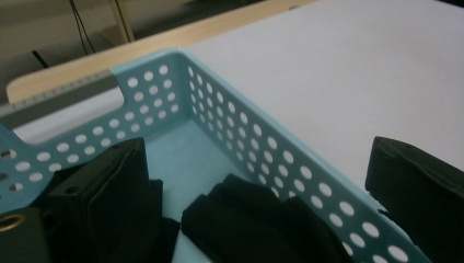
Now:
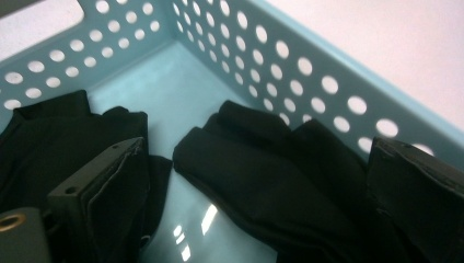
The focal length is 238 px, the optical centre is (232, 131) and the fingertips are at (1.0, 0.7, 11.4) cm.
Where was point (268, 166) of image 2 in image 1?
[260, 233]
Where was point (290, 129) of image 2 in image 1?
[280, 201]
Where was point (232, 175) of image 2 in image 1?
[231, 240]
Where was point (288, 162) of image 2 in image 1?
[276, 231]
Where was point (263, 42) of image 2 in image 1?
[258, 135]
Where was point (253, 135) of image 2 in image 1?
[249, 205]
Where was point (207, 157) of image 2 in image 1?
[211, 222]
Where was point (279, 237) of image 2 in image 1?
out of view
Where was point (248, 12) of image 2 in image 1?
[248, 114]
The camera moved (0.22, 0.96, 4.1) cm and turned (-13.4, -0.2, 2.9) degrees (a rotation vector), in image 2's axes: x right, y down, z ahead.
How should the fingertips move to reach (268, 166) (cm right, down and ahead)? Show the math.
Same point in image 1: (260, 233)
Lens distortion: small
Corrected for the turn = (260, 233) rotated by (13.4, 0.2, -2.9) degrees = (262, 171)
Shift in x = 262 - 268 = -6 px, too small to triangulate
Depth ~ 13.8 cm
Right of the camera = (x - centre x) * depth / focal length = (268 - 232) * 13.8 / 238 = 2.1 cm
Down from the camera = (y - centre y) * depth / focal length = (166 - 131) * 13.8 / 238 = 2.0 cm
From the fingertips = (right, down, depth) - fingertips = (2.1, 2.0, 13.8) - (1.0, 0.7, 11.4) = (1.1, 1.3, 2.4) cm
Between the fingers? no
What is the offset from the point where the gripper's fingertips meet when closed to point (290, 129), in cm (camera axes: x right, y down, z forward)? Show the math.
Same point in image 1: (280, 201)
Lens distortion: small
Corrected for the turn = (280, 201) rotated by (13.4, 0.2, -2.9) degrees = (281, 141)
Shift in y = 141 - 129 = 12 px
Pixels from centre = 141 - 131 = 10 px
Depth = (focal length * move down - pixels from centre * move ahead) / shift = (238 * 0.96 - 10 * 4.1) / 12 = (228.48 - 41) / 12 = 187.48 / 12 = 15.6 cm
Right of the camera = (x - centre x) * depth / focal length = (290 - 232) * 15.6 / 238 = 3.8 cm
Down from the camera = (y - centre y) * depth / focal length = (129 - 131) * 15.6 / 238 = -0.1 cm
From the fingertips = (right, down, depth) - fingertips = (3.8, -0.1, 15.6) - (1.0, 0.7, 11.4) = (2.8, -0.8, 4.2) cm
Between the fingers? no
